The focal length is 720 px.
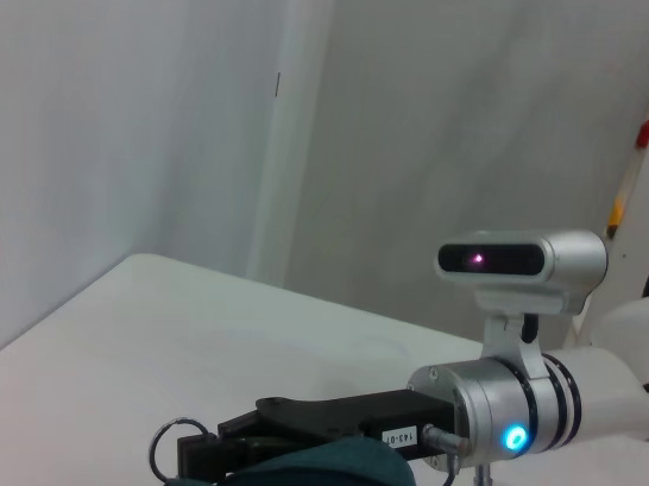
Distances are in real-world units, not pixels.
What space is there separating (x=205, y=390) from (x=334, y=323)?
195 mm

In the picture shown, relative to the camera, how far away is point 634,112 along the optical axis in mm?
1438

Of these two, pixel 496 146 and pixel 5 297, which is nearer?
pixel 5 297

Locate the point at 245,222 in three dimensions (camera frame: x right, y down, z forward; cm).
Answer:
(-13.2, -3.4, 120.3)

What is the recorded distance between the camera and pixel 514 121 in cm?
144.6

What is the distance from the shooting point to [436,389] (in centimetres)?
43.9

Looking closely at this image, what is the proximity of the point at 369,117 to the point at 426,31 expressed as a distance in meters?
0.192

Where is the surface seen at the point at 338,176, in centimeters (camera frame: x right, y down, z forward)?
(2.8, -13.8, 150.3)

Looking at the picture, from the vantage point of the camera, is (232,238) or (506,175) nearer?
(232,238)

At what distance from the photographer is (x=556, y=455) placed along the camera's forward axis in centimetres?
64.2

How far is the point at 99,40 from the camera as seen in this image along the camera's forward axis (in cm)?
61.7

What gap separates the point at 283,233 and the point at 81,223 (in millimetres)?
827

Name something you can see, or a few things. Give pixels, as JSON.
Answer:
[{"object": "ring", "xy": [164, 448]}]

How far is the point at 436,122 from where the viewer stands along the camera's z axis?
145.1 centimetres

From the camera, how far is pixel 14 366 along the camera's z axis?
1.910 ft

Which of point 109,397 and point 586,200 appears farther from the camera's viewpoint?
point 586,200

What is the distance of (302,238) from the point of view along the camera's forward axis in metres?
1.559

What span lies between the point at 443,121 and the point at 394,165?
0.130m
